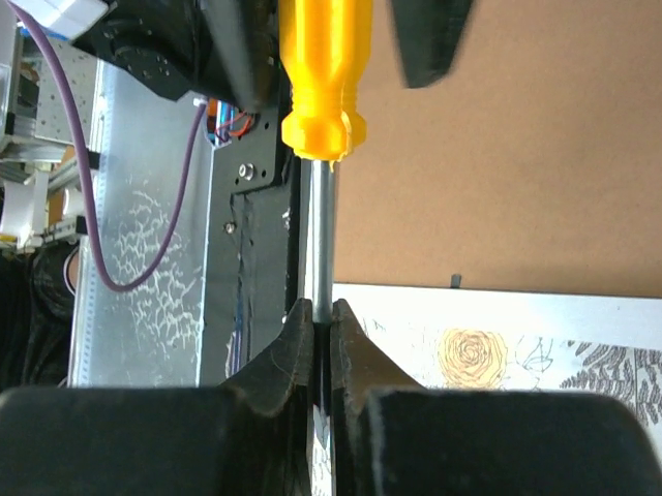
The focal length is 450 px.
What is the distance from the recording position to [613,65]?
0.573ft

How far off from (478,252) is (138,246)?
1.552ft

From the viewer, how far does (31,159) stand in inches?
80.13

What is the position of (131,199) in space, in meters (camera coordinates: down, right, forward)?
(-0.064, -0.267, 0.596)

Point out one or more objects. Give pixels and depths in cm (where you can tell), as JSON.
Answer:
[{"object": "screwdriver", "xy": [323, 72], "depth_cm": 8.2}, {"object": "cable", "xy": [87, 196]}]

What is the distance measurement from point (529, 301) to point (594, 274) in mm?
26

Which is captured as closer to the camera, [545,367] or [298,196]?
[545,367]

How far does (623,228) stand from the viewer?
0.550 ft

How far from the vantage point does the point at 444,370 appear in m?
0.238

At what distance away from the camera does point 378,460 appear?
0.104 ft

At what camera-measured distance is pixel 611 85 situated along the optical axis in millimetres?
175

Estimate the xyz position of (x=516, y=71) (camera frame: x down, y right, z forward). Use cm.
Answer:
(-8.0, 8.4, 20.3)

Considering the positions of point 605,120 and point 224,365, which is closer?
point 605,120

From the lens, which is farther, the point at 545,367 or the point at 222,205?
the point at 222,205

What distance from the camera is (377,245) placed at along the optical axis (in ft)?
0.832

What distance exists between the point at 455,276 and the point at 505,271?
24 millimetres

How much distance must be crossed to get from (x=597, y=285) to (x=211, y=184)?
348mm

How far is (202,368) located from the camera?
1.357 ft
